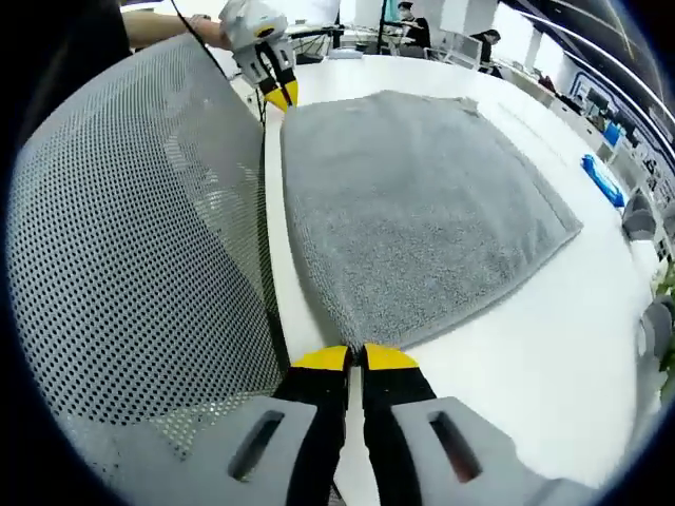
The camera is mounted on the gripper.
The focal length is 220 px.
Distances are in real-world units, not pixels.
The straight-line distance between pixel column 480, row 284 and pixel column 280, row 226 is 0.167 meters.
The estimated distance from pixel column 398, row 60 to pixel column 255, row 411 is 0.904 meters.
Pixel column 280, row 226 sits 0.181 meters from the camera.
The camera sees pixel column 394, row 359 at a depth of 0.087 meters.
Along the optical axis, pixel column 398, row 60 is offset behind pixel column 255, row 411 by 0.526 meters.
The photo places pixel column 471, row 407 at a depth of 0.103 meters.
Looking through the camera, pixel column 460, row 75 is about 0.550 meters away.
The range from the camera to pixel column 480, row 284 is 0.145 meters.
